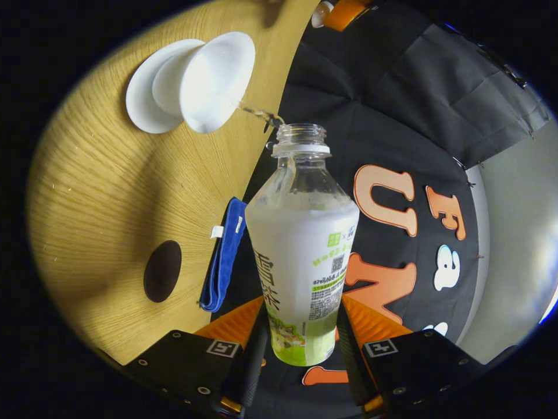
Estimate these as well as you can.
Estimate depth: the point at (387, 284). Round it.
Depth: 49 centimeters.

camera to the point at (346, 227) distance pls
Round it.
It's about 7 centimeters away.

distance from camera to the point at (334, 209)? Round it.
About 7 centimeters from the camera.

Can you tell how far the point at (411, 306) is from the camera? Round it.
47 centimeters.

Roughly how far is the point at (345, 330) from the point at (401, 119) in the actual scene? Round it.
Somewhere around 93 centimeters.

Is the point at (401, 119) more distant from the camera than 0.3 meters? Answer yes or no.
yes

